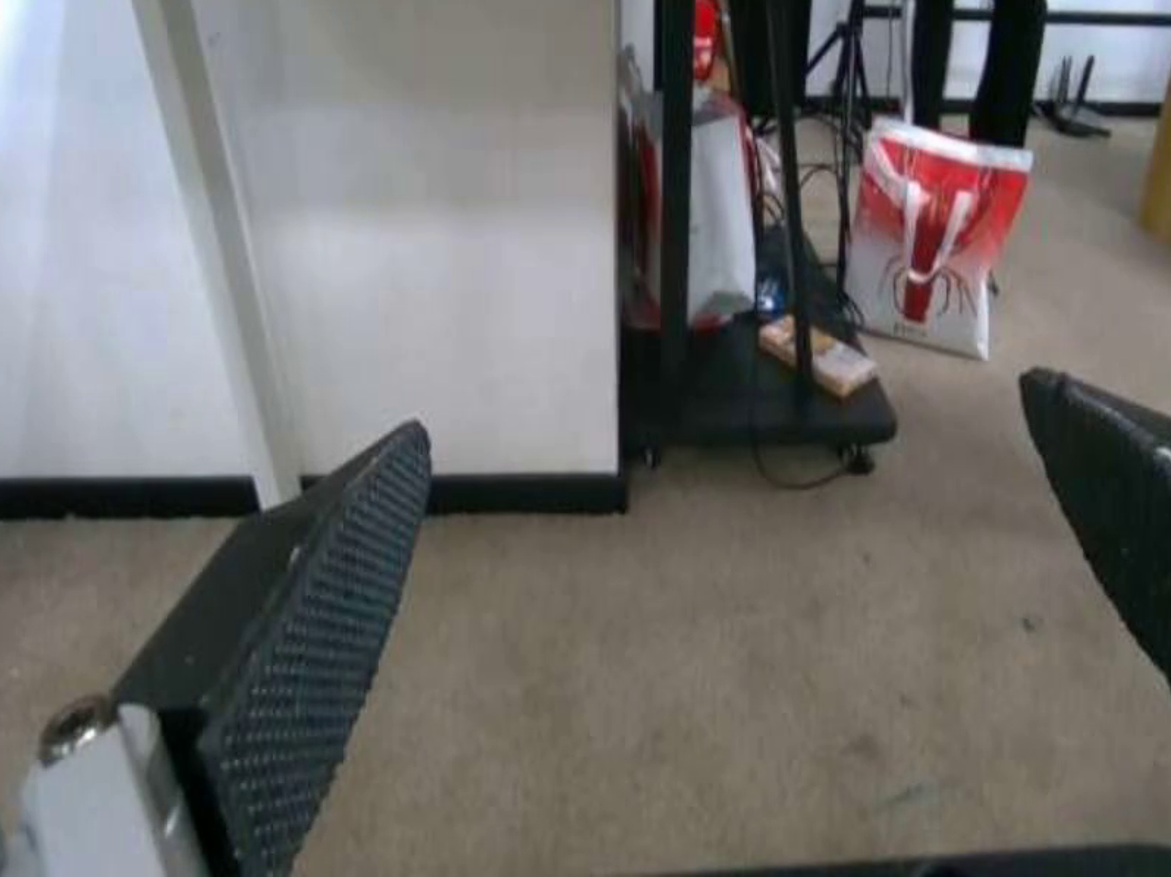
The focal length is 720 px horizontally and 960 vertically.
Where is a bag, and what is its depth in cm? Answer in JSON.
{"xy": [941, 197], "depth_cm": 129.6}
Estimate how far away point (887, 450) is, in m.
1.15
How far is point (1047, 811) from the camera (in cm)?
70.1
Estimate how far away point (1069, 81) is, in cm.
285.4
